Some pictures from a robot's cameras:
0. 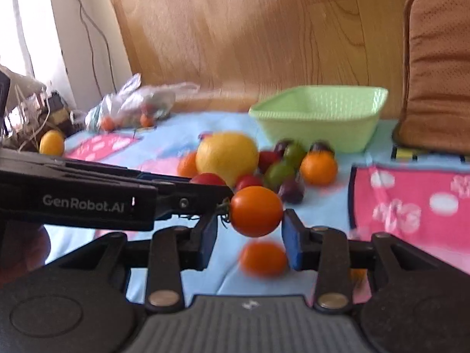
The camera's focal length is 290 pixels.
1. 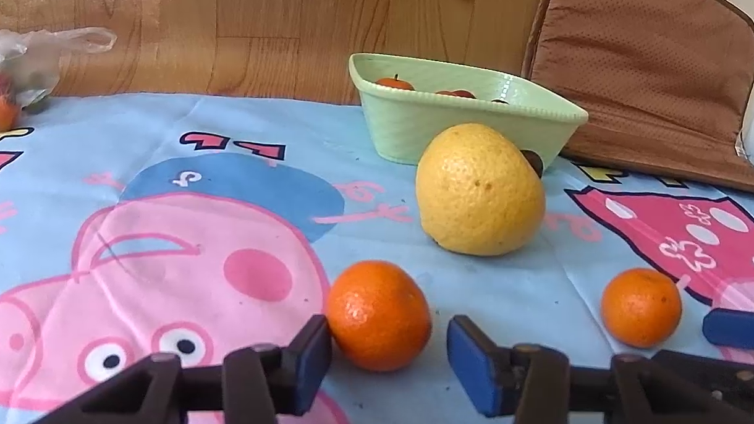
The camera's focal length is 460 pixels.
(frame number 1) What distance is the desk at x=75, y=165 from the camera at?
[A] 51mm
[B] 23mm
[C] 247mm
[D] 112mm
[C]
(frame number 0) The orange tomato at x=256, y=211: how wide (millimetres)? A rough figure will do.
25mm.
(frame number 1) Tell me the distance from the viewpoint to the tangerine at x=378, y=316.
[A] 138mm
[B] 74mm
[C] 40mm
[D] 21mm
[A]
